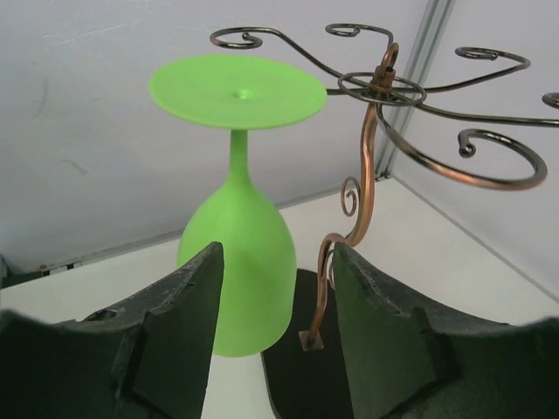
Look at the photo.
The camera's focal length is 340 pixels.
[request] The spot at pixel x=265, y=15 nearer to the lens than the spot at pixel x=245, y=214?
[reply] no
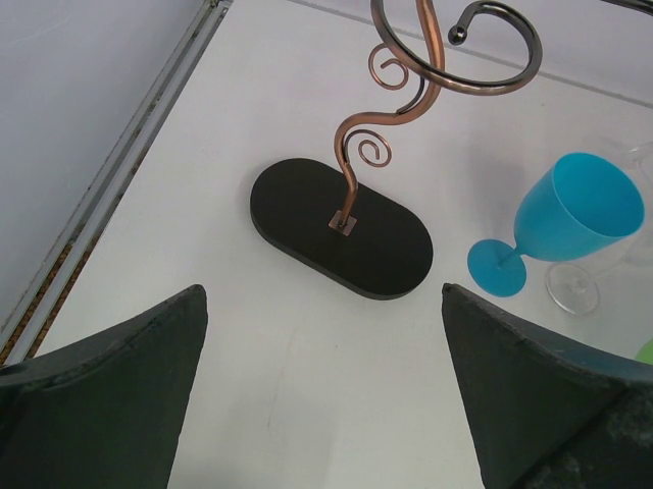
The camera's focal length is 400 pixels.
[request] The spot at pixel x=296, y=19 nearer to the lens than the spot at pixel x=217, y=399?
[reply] no
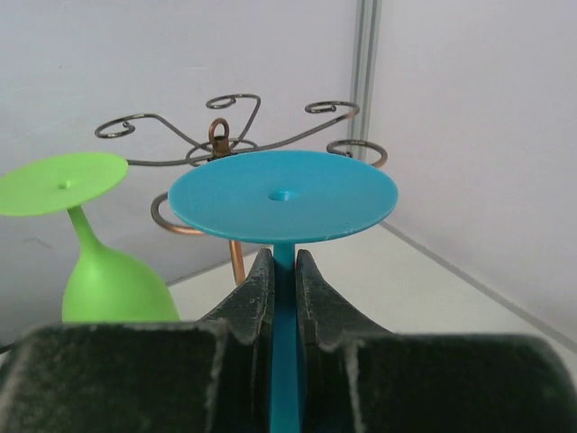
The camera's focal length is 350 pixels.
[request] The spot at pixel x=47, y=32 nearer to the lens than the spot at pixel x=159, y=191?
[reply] yes
